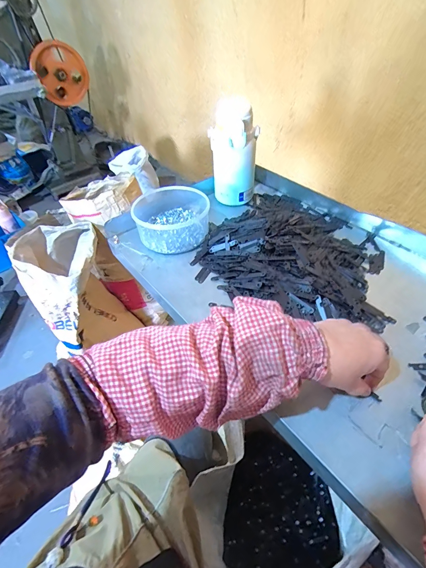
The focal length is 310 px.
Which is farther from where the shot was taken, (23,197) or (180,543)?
(23,197)

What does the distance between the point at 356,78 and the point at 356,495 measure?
138.7 centimetres

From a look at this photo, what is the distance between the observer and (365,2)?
1.049 metres

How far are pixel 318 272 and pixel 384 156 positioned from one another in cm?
102.2

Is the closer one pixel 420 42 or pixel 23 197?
pixel 420 42

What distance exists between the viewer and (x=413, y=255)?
1.784 feet

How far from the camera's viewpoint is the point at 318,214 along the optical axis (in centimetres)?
65.4

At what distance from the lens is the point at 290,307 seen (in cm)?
45.1

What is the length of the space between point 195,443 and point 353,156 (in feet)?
4.265

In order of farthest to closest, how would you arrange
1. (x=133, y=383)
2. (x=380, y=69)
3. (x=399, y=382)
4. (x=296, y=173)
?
1. (x=296, y=173)
2. (x=380, y=69)
3. (x=399, y=382)
4. (x=133, y=383)

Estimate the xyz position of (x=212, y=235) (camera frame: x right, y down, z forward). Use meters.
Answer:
(-0.001, -0.096, 0.612)

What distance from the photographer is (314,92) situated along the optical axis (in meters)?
1.341

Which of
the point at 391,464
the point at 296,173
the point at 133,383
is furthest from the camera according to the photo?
the point at 296,173

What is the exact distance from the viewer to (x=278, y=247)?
53.6 centimetres

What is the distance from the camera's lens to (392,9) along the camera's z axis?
0.998 m

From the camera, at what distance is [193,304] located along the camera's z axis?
52.0 centimetres

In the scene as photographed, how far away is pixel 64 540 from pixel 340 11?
164.9cm

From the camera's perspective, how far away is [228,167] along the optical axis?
65.0 centimetres

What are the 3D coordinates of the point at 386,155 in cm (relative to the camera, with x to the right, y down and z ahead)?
(68.5, -50.8, 121.5)

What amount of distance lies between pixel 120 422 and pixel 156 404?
36 mm

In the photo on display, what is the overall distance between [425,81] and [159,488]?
136.5 centimetres

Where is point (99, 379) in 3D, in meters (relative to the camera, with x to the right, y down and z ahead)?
(-0.103, 0.086, 0.278)

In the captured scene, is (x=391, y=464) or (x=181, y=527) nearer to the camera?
(x=391, y=464)
